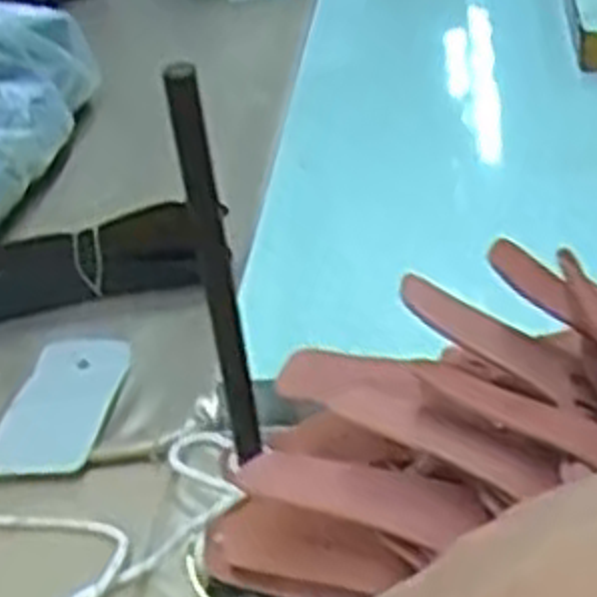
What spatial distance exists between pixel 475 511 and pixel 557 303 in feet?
0.281

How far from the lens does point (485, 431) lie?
45.6cm

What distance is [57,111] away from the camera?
0.885 metres

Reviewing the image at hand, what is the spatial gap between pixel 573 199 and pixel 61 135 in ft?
1.200

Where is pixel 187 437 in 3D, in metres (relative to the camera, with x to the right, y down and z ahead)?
(-0.052, 0.065, 0.600)

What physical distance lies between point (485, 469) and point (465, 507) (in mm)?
18

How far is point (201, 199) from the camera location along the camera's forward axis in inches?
17.31

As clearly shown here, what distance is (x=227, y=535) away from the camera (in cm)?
51.1

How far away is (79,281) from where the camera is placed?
2.404ft

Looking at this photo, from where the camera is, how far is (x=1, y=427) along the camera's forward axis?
2.123 feet

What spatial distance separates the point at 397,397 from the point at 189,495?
14.1cm

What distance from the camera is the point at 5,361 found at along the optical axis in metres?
0.696

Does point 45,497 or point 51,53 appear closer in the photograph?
point 45,497

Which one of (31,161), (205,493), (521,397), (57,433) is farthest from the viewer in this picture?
(31,161)

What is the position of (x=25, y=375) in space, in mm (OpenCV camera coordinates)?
(-144, 40, 679)

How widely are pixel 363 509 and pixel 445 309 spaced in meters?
0.086

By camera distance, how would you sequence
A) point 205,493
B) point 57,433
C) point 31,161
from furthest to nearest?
point 31,161
point 57,433
point 205,493

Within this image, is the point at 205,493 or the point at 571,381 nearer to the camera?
the point at 571,381

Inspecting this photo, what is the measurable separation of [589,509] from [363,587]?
21.7cm

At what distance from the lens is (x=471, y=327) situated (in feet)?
1.587

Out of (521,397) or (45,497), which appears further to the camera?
(45,497)

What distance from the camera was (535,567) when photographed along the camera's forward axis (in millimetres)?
266

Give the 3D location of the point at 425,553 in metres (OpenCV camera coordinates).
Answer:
(0.046, 0.092, 0.452)
